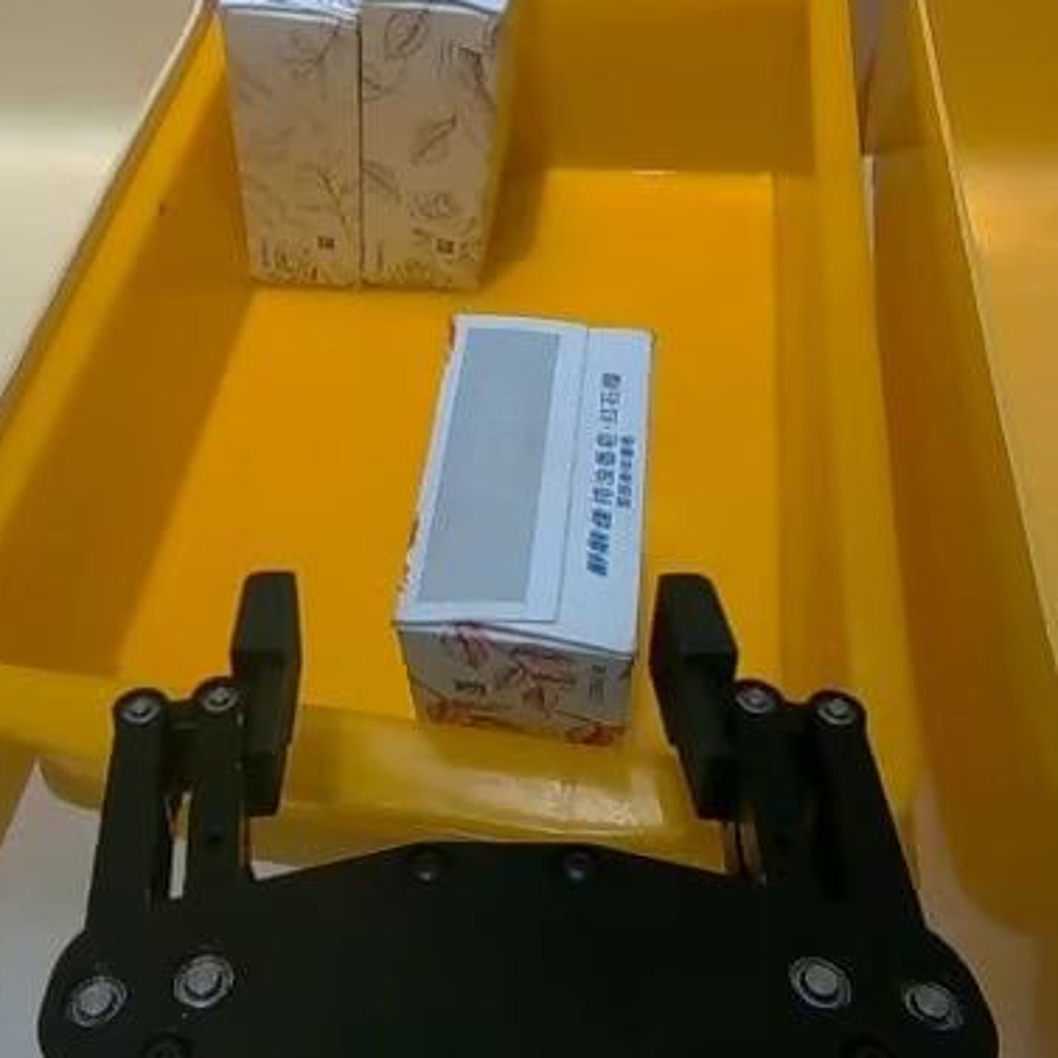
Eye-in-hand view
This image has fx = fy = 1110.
The estimated depth of the yellow tray @ [203, 425] from the camera is 31.3 cm.
Measured across, the white carton @ [514, 613] comes to 3.4 cm.
The straight-line distance between the white carton @ [514, 613] and the yellow tray @ [203, 425] is 17.4 cm.
